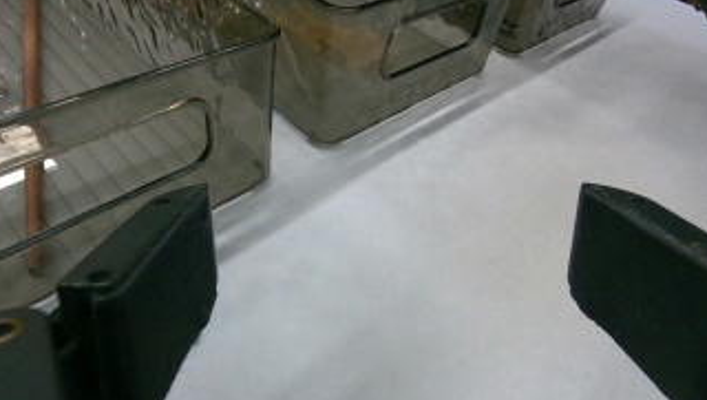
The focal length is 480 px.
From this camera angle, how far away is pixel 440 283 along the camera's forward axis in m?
0.20

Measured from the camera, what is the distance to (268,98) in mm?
192

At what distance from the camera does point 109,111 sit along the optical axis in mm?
141

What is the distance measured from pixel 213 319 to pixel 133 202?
0.05 m

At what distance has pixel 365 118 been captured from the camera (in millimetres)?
253

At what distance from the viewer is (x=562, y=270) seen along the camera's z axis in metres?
0.21

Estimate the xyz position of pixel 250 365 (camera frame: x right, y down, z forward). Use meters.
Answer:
(-0.035, 0.056, 0.166)

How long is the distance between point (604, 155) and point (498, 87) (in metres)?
0.08

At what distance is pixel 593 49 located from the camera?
37.6 cm

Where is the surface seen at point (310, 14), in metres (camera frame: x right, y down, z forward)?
(-0.018, -0.080, 0.202)

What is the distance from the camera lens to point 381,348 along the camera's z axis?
6.99 inches

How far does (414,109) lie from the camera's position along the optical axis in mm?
285

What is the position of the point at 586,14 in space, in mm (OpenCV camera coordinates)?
(200, -159, 402)

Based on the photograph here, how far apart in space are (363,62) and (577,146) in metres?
0.15

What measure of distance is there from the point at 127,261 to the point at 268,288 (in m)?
0.12

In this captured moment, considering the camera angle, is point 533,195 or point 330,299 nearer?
point 330,299

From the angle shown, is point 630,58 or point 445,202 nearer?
point 445,202

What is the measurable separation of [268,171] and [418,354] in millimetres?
105

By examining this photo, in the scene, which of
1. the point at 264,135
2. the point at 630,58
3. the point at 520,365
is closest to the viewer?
the point at 520,365

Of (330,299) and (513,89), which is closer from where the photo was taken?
(330,299)

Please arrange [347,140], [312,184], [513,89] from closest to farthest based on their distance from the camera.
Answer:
[312,184] < [347,140] < [513,89]

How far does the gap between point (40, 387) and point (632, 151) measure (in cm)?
31.4

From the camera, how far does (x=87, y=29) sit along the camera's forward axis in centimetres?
29.2
